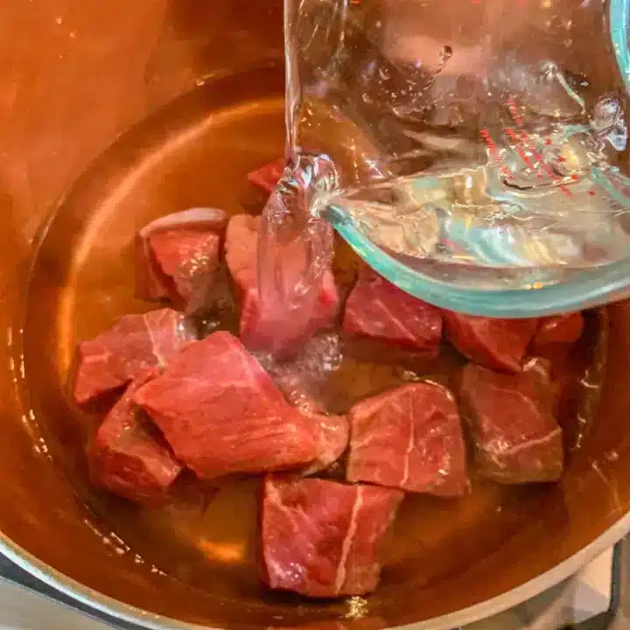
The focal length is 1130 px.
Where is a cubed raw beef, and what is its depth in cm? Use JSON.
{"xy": [226, 411], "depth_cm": 32.6}
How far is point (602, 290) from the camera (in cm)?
27.4
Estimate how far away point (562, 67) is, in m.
0.346
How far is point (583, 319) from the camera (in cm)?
35.1
